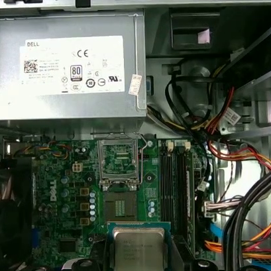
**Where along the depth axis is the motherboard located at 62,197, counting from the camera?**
The motherboard located at 62,197 sits about 13 inches away.

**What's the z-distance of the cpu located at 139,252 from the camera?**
Estimated at 6 inches.

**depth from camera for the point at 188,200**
The camera is 12 inches from the point at 188,200.

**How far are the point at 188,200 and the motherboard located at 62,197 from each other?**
Roughly 6 inches.

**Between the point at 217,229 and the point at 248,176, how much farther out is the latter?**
It's 2 inches farther away.

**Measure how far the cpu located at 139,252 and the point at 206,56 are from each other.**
It's about 11 inches.

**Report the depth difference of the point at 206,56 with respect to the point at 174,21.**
6 inches, approximately.

